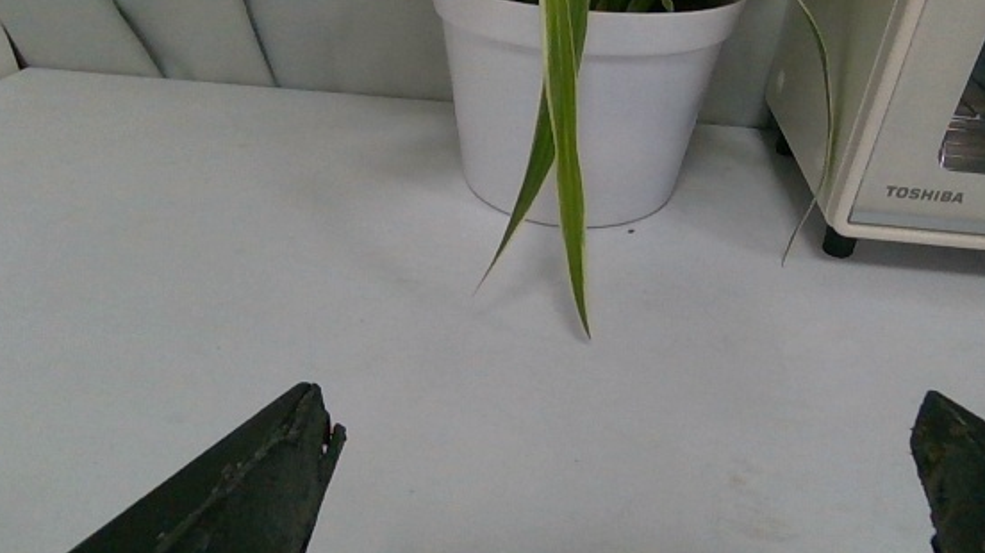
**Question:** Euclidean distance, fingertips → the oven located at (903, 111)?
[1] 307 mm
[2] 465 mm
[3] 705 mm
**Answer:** 1

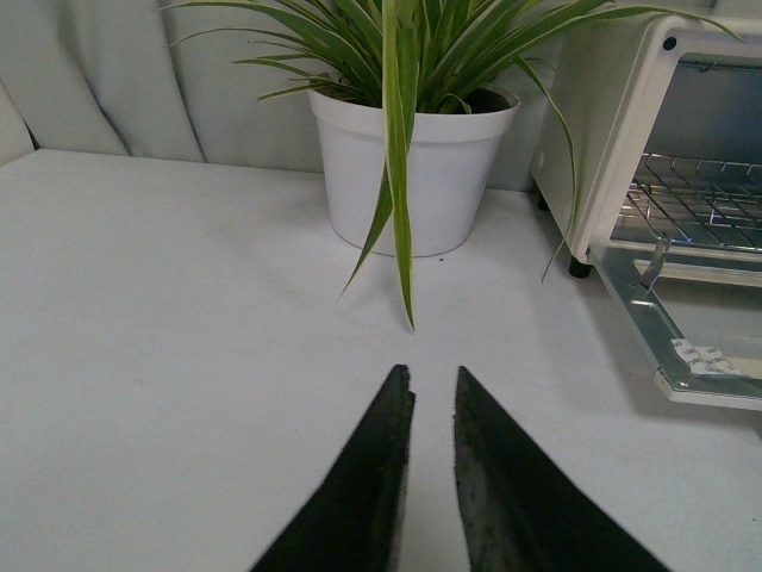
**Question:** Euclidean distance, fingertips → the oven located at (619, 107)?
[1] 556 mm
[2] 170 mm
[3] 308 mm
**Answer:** 3

